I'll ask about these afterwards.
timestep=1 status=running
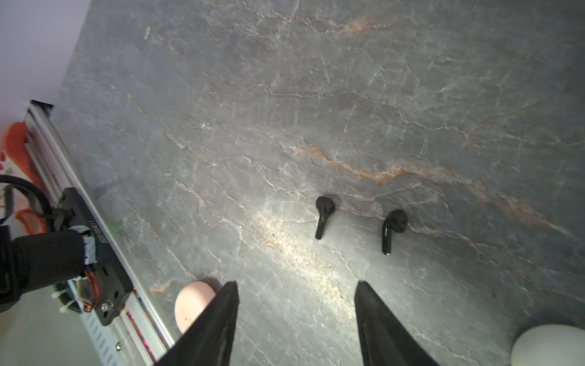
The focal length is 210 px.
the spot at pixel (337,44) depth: 17.1 centimeters
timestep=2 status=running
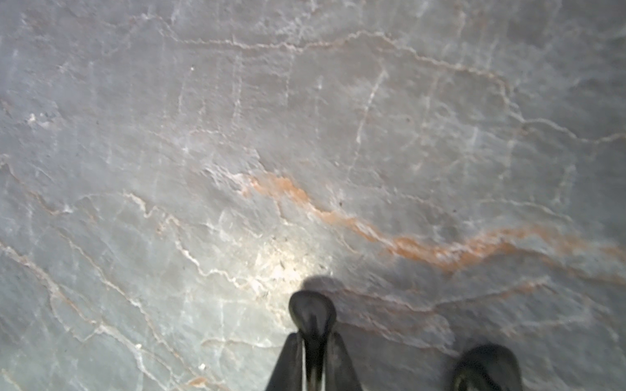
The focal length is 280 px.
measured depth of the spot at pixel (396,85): 8.4 centimeters
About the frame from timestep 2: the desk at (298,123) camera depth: 9.4 centimeters
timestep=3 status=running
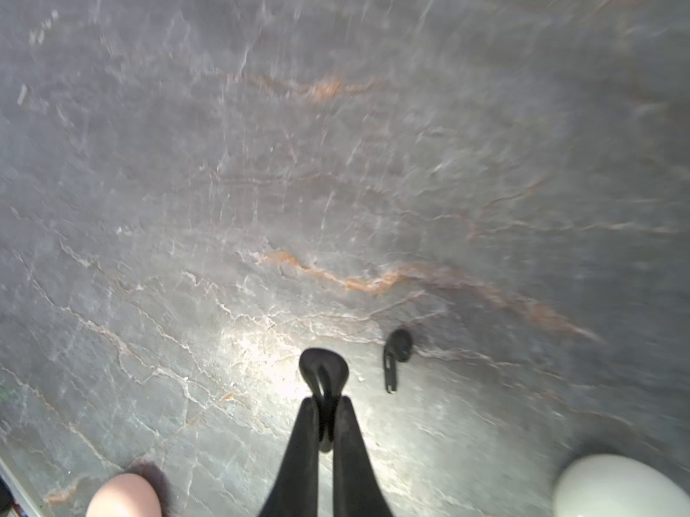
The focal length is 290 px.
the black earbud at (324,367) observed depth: 9.0 centimeters
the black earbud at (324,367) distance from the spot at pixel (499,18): 18.7 centimeters
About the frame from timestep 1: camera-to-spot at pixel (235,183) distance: 20.6 centimeters
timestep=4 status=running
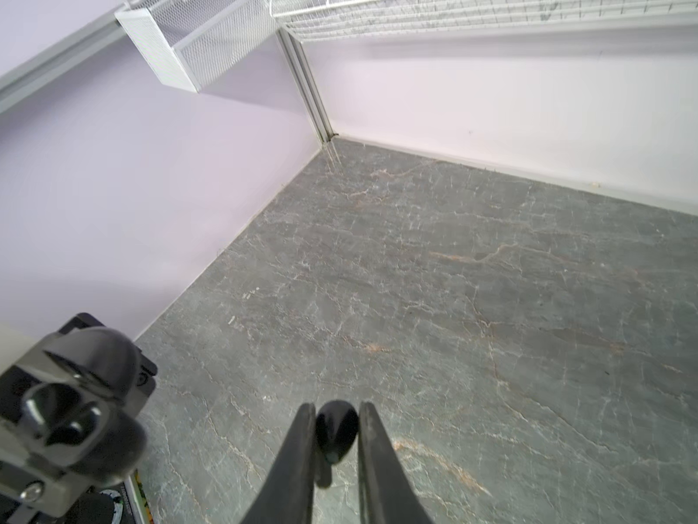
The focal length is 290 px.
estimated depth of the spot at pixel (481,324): 39.3 centimeters
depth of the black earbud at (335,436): 9.0 centimeters
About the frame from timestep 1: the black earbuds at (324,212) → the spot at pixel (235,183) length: 9.7 centimeters
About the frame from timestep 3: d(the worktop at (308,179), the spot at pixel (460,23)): 11.4 centimeters
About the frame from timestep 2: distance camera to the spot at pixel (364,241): 9.2 centimeters
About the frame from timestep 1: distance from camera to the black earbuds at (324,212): 16.2 centimeters
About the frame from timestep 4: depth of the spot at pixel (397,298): 45.0 centimeters
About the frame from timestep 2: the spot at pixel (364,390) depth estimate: 9.8 centimeters
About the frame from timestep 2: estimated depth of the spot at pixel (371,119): 8.7 centimeters
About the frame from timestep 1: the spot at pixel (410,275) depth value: 14.5 centimeters
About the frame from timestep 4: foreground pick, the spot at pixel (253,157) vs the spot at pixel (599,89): the spot at pixel (599,89)
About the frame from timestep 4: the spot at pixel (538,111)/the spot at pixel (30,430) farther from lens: the spot at pixel (538,111)
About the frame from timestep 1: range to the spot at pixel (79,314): 30.3 centimeters
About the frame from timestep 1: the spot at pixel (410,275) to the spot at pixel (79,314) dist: 44.9 centimeters
